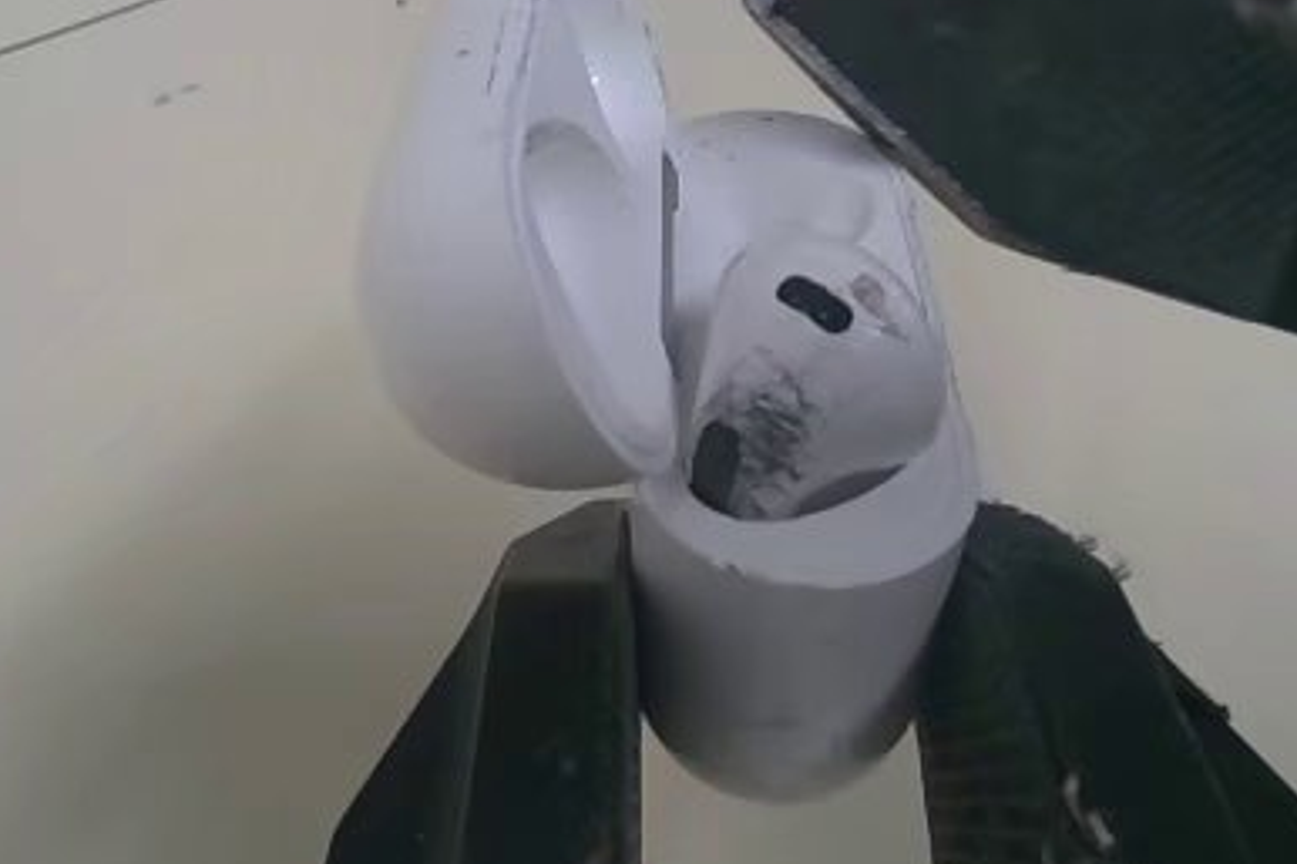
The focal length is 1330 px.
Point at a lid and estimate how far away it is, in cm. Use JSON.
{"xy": [519, 226], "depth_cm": 6.5}
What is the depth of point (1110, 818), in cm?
6.3
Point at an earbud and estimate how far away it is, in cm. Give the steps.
Location: (824, 371)
Opposite edges: (818, 240), (818, 509)
Size in the image = 509 - 240 = 269 px
Actual size ≈ 1.6 cm
Depth = focal length · actual size / size in the image = 1330 · 1.6 / 269 = 7.9 cm
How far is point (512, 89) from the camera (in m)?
0.070
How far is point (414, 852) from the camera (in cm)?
6.4
